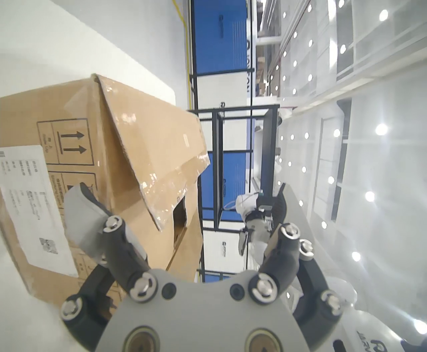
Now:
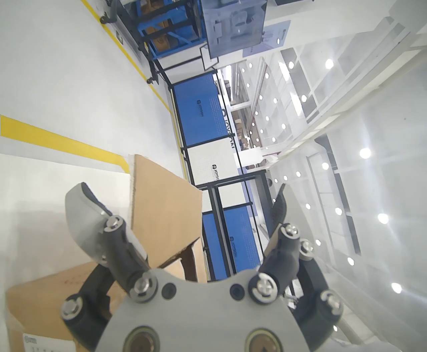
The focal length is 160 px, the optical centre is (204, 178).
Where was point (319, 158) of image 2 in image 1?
[334, 124]
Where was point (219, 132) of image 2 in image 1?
[237, 63]
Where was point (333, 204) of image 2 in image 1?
[329, 173]
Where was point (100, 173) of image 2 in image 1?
[92, 31]
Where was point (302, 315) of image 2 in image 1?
on the gripper
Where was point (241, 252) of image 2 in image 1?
[229, 195]
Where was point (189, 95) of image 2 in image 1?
[211, 9]
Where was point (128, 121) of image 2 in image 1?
[133, 22]
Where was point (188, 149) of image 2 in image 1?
[198, 78]
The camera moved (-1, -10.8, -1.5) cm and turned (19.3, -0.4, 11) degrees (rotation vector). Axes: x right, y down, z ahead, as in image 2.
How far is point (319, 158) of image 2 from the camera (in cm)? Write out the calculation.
Match in image 1: (334, 124)
Lens distortion: too large to triangulate
Depth by eye: about 496.9 cm
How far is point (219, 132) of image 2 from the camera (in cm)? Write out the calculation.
Match in image 1: (237, 63)
Lens distortion: too large to triangulate
Depth by eye: about 323.1 cm
